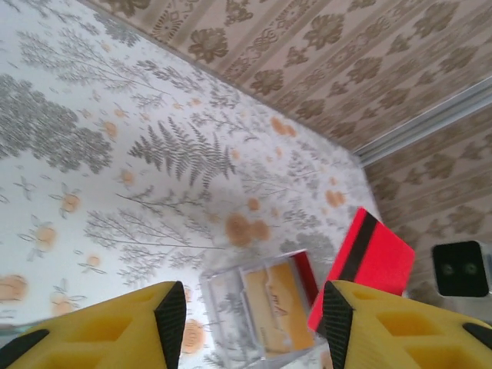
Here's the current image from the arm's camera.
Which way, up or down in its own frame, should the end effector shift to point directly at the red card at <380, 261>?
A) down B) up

A

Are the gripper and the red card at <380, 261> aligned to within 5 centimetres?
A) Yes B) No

B

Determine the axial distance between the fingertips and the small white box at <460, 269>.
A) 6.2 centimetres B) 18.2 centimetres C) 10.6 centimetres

C

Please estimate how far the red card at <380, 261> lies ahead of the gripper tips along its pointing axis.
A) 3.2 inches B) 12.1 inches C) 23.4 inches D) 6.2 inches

A

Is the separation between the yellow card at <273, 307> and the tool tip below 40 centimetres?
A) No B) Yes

B

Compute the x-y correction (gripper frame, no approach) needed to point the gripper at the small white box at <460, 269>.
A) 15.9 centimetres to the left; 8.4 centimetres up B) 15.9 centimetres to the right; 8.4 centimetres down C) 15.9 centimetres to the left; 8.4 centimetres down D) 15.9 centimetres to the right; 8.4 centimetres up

B

